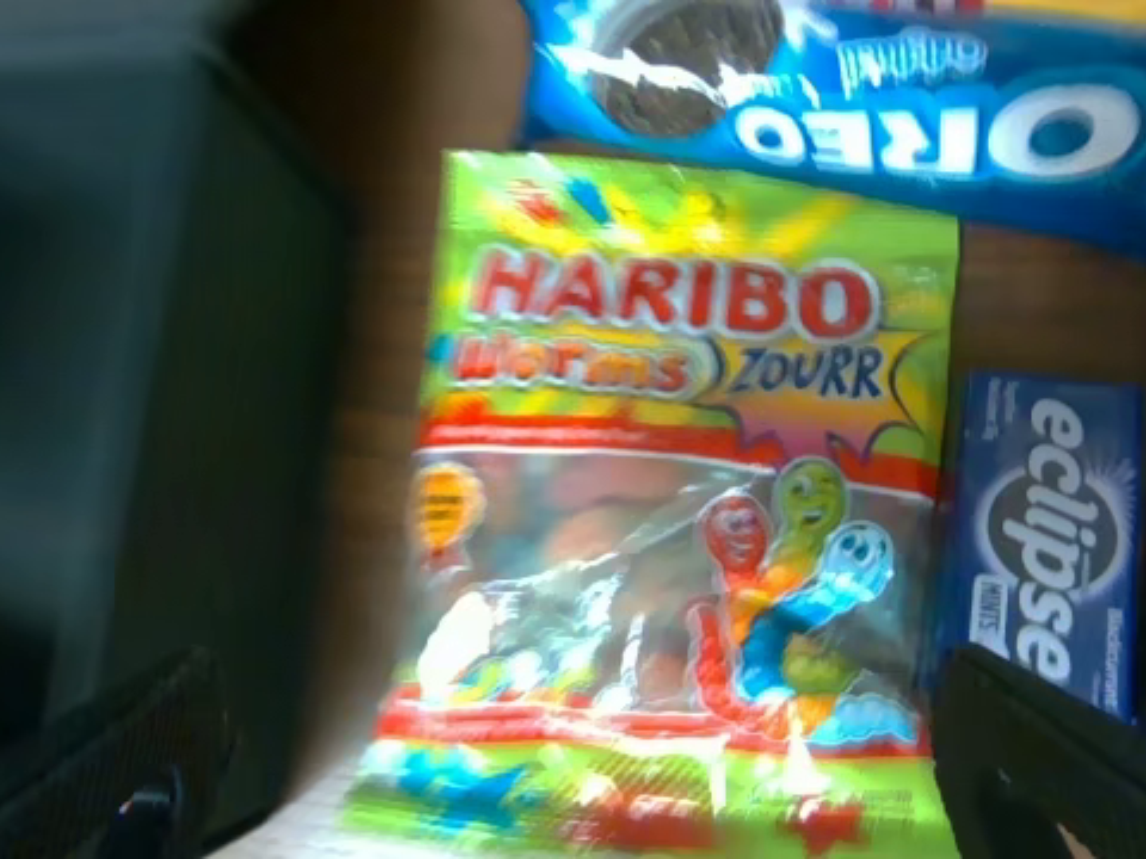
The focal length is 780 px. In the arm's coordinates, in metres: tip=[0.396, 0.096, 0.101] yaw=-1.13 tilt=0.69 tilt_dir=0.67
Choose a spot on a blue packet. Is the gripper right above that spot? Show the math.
Blue packet: at (1058, 127)
Spot straight below the gripper: (637, 665)
Gap right in the image ≈ 0.099 m
Gap up in the image ≈ 0.120 m
Image right, in the arm's axes = (cos(yaw), sin(yaw)) = (cos(-1.13), sin(-1.13)) = (0.427, -0.904)
Image up, in the arm's axes = (-sin(yaw), cos(yaw)) = (0.904, 0.427)
Move = gap right × image right + gap up × image up = 0.099 × (0.427, -0.904) + 0.120 × (0.904, 0.427) = (0.151, -0.038) m
Target = tip + move = (0.396, 0.096) + (0.151, -0.038) = (0.547, 0.058) m
Length of the move = √(0.151² + (-0.038)²) = 0.156 m
Lined up (within 0.02 m)? 0.156 ≥ 0.02, so no
